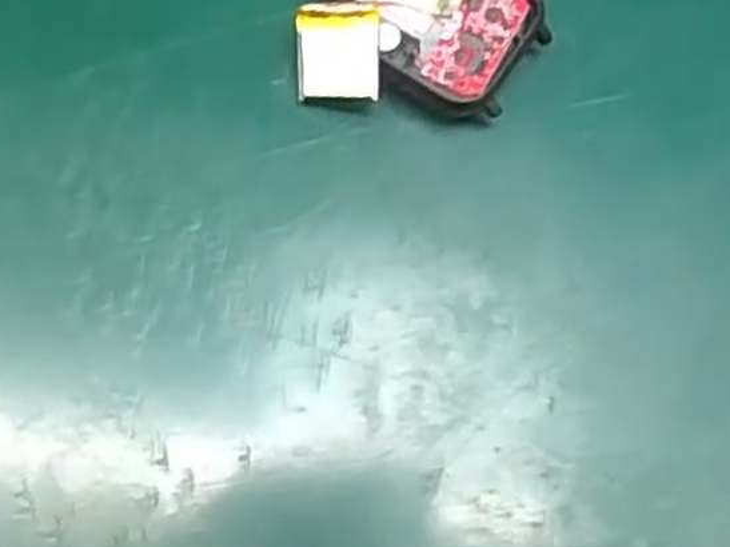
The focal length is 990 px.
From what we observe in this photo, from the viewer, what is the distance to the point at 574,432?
0.734 ft

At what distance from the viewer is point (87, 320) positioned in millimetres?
216

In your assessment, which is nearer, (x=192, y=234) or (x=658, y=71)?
(x=192, y=234)

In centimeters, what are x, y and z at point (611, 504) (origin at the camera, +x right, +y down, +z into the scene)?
(5.4, 5.1, 22.1)

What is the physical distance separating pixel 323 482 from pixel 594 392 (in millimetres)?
64

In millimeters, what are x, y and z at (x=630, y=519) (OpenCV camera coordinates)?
(57, 54, 221)

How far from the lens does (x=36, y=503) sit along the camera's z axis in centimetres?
20.5

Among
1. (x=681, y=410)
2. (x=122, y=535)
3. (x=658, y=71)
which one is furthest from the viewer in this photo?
(x=658, y=71)

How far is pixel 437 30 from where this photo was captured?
234 mm

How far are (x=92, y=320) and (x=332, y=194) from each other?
62 millimetres

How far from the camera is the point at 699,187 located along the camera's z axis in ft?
0.794

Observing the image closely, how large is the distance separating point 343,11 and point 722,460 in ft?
0.427

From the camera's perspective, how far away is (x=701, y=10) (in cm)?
25.9

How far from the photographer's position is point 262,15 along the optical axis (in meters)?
0.241

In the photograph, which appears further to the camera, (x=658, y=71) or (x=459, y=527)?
(x=658, y=71)

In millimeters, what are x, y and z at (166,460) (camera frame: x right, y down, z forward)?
(-43, 41, 211)

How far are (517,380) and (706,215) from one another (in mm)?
61

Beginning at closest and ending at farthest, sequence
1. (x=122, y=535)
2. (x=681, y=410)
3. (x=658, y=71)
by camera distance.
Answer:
(x=122, y=535), (x=681, y=410), (x=658, y=71)

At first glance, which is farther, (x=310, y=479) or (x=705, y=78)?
(x=705, y=78)

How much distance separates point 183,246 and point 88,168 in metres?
0.029

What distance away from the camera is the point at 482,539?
0.217m

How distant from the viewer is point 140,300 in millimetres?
218

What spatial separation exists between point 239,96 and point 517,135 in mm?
66
